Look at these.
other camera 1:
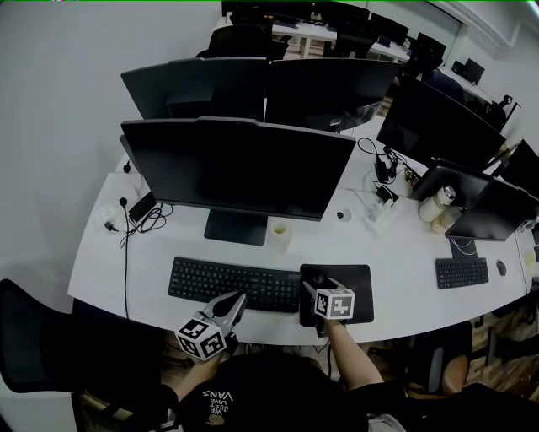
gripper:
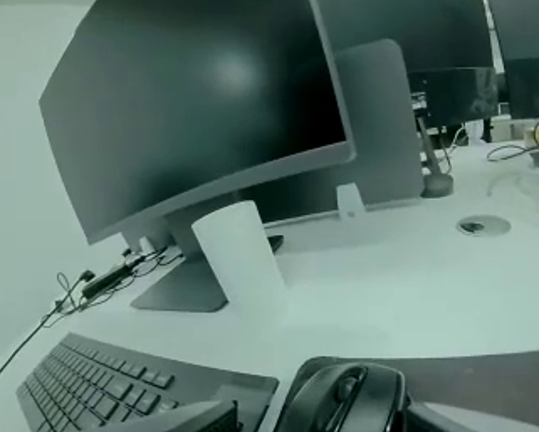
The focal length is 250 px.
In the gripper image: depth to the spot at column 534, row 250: 17 centimetres
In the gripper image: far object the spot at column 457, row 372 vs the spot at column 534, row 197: The spot at column 534, row 197
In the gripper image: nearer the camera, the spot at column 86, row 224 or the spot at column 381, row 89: The spot at column 381, row 89
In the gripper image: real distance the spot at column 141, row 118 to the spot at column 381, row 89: 31 centimetres
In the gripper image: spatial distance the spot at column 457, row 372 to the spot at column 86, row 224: 59 centimetres
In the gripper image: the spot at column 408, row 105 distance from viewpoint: 33 centimetres
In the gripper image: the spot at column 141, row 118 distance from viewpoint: 30 centimetres
